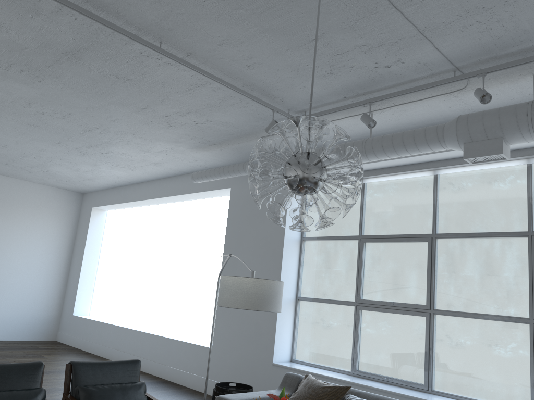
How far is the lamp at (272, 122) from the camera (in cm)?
450.4
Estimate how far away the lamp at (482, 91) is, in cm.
343.7
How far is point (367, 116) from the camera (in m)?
4.074
